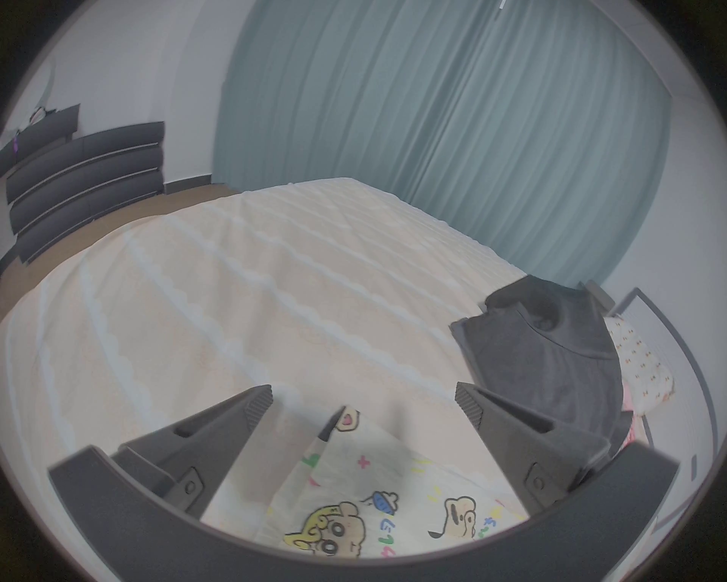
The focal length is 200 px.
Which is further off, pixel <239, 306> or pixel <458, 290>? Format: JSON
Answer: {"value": "pixel <458, 290>"}
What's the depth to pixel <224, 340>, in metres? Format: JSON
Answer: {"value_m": 0.134}
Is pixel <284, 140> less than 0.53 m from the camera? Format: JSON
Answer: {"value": false}
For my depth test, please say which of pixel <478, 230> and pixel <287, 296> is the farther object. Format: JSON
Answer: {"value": "pixel <478, 230>"}
